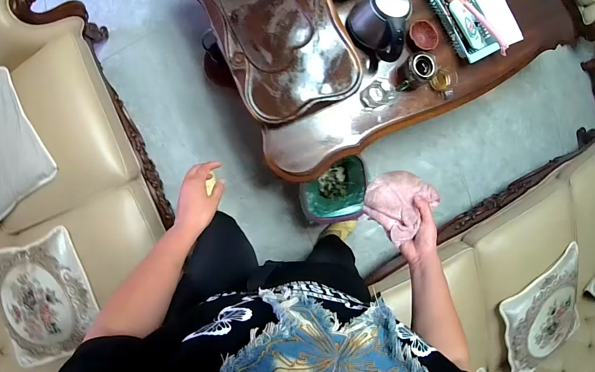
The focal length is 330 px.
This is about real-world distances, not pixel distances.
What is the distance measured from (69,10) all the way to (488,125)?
1853 millimetres

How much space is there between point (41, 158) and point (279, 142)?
737 mm

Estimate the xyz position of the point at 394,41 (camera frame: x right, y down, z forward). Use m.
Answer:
(0.235, -0.323, 0.683)

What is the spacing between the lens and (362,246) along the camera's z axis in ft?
4.798

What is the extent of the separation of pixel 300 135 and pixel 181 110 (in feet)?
2.289

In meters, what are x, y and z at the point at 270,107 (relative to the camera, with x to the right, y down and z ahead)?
(-0.065, -0.195, 0.800)

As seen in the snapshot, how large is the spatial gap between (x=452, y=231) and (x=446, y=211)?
0.263 m

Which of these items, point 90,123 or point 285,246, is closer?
point 90,123

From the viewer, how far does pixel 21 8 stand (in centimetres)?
63.0

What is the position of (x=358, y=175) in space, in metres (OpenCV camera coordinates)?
(0.216, -0.036, 1.143)

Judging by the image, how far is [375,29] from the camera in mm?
754

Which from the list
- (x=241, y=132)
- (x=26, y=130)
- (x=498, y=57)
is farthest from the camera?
(x=241, y=132)

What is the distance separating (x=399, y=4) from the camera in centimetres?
65.8

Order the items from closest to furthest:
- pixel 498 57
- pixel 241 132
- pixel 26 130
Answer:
pixel 26 130 → pixel 498 57 → pixel 241 132

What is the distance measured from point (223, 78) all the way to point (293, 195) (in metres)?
0.558

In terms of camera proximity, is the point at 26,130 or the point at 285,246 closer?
the point at 26,130

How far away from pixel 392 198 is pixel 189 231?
380 millimetres

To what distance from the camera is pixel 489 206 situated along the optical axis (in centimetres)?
123.2

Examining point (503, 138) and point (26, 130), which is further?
point (503, 138)

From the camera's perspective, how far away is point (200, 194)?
1.769 feet

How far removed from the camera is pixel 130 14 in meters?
1.229

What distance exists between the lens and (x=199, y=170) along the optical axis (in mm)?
567

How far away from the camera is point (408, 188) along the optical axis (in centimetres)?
63.3
